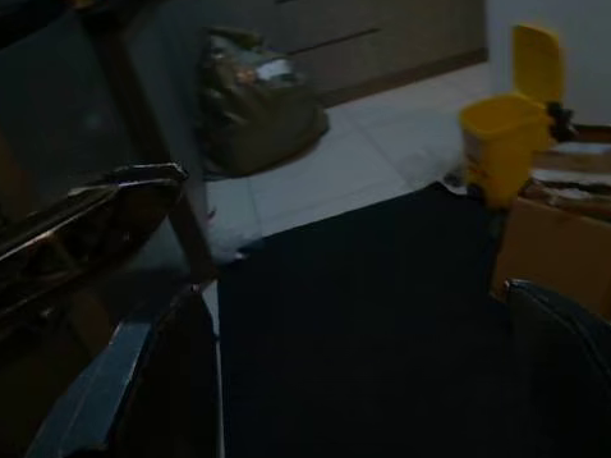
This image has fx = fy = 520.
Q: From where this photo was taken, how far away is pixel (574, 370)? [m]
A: Close to 0.081 meters.
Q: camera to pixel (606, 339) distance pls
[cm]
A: Somewhere near 8.1 centimeters.
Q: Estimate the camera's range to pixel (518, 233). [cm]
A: The camera is 107.8 centimeters from pixel (518, 233).
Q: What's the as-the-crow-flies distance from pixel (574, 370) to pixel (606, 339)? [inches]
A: Estimated: 0.3 inches.
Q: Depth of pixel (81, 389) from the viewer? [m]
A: Roughly 0.076 meters from the viewpoint.
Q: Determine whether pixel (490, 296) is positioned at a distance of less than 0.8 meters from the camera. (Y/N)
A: N.
